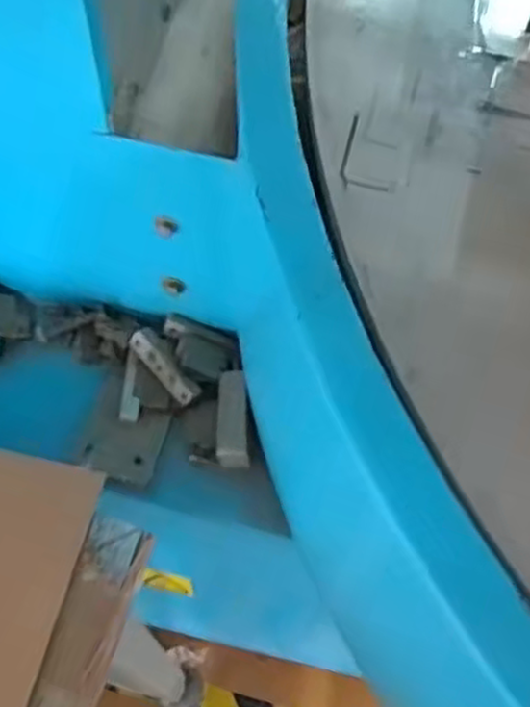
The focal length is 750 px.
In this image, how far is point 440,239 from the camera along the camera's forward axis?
15.34 inches

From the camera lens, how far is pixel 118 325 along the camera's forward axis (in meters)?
0.582

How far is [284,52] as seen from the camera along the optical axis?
1.391 feet

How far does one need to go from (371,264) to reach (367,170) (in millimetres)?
62

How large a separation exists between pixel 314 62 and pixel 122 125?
0.371ft

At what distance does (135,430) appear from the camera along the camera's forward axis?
0.544 metres

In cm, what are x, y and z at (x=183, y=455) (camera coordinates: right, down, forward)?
(-6.0, 7.7, 55.1)

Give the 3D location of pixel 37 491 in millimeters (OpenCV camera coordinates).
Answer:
(-188, 116, 616)

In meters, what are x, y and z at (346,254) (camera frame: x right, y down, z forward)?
(0.039, -0.046, 0.369)

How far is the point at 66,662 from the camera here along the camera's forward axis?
40.6 cm

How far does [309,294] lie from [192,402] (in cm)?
22.6

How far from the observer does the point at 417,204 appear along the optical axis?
400 millimetres

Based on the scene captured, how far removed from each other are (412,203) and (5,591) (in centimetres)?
45.2

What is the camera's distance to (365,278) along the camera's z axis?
368 mm

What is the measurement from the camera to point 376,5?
1.541ft

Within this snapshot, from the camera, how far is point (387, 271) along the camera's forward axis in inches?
14.70
